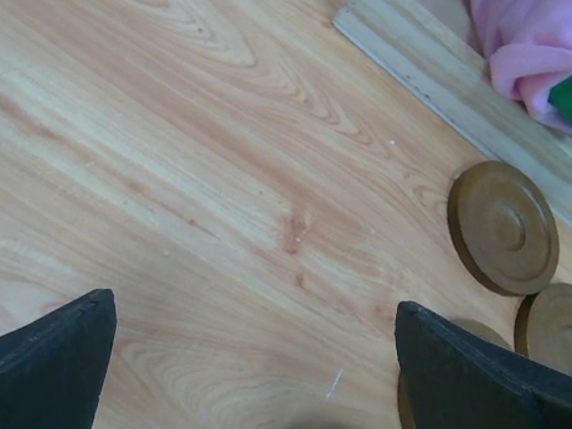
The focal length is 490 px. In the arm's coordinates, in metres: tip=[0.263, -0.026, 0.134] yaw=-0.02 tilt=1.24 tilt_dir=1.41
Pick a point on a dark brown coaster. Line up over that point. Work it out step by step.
Dark brown coaster: pixel (503, 226)
Going straight down, the gripper lands at: (161, 352)
Offset right in the picture ≈ 0.258 m
Offset up in the picture ≈ 0.115 m
Picture right, in the arm's axes = (cos(yaw), sin(yaw)) = (cos(-0.02), sin(-0.02)) = (1.000, -0.020)
Picture up, in the arm's axes = (-sin(yaw), cos(yaw)) = (0.020, 1.000)
Move = offset right × picture right + offset up × picture up = 0.258 × (1.000, -0.020) + 0.115 × (0.020, 1.000) = (0.260, 0.110) m
Goal = tip + move = (0.263, -0.026) + (0.260, 0.110) = (0.523, 0.084) m
Distance to move = √(0.260² + 0.110²) = 0.282 m
Lined up before the move (within 0.02 m)? 0.282 ≥ 0.02, so no
